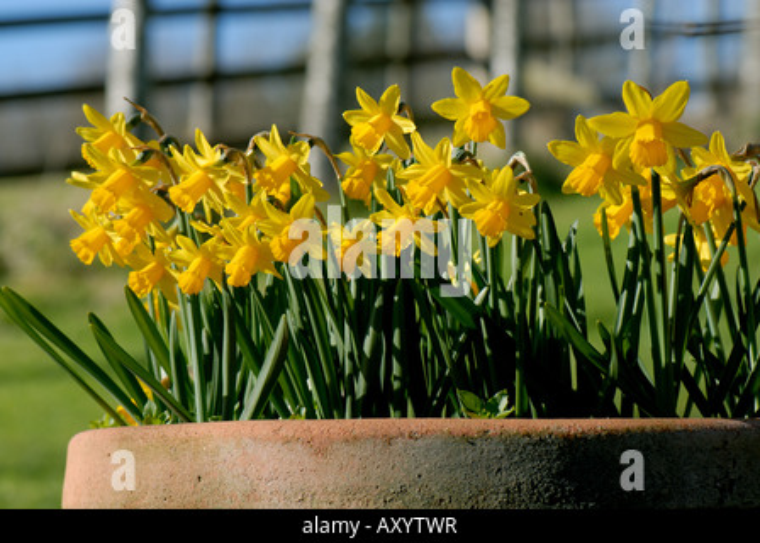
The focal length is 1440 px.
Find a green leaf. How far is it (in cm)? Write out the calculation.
Pixel: (136, 369)
Edges: (90, 323), (189, 421)
Size in pixels = sqrt((189 - 90)**2 + (421 - 323)**2) = 139 px
Actual size ~ 8.4 cm
Distance from the camera = focal length * actual size / size in pixels = 1440 * 8.4 / 139 = 87.0 cm
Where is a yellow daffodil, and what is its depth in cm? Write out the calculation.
Pixel: (650, 126)
Edges: (589, 124), (701, 133)
Size in pixels = sqrt((701 - 589)**2 + (133 - 124)**2) = 112 px
Actual size ~ 6.1 cm
Distance from the camera = focal length * actual size / size in pixels = 1440 * 6.1 / 112 = 78.4 cm
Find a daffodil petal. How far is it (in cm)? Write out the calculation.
Pixel: (614, 124)
Edges: (589, 123), (635, 126)
Size in pixels = sqrt((635 - 589)**2 + (126 - 123)**2) = 46 px
Actual size ~ 2.5 cm
Distance from the camera = focal length * actual size / size in pixels = 1440 * 2.5 / 46 = 78.3 cm
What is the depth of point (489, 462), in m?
0.736
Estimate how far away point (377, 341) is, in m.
0.816
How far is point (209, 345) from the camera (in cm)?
86.7
